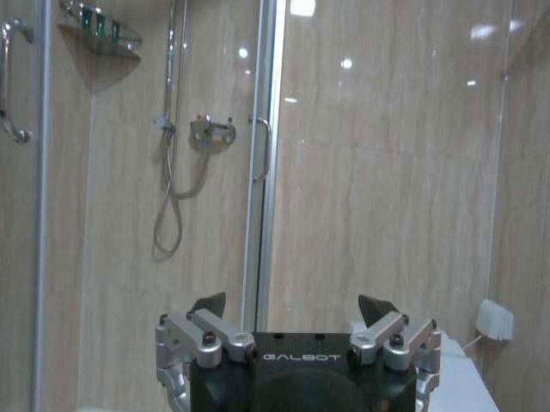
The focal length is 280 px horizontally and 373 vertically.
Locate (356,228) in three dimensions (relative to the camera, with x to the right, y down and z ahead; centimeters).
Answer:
(37.3, 8.1, 137.2)

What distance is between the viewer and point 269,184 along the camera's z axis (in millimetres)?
1287

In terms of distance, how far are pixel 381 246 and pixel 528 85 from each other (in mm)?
832

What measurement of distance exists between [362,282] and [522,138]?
2.826ft

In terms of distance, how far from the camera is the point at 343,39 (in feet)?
4.47

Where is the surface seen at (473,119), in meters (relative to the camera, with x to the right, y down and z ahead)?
(0.957, -0.322, 1.385)

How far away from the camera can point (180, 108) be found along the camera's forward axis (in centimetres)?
133.9

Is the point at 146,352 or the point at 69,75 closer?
the point at 69,75

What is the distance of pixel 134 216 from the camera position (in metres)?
1.33

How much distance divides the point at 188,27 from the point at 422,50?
1138 millimetres

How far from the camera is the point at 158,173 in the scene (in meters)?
1.33

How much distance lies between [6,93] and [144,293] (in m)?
0.95

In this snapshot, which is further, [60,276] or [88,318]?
[88,318]

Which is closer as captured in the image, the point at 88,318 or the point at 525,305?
the point at 525,305

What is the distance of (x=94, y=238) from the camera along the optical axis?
1.32 meters

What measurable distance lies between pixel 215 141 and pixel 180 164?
0.18 meters

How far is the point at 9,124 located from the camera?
0.52 m

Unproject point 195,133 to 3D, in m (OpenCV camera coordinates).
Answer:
(-0.393, -0.255, 1.302)

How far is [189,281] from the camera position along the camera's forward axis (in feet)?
4.40

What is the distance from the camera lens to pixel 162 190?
1.33m

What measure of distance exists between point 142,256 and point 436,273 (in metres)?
1.44
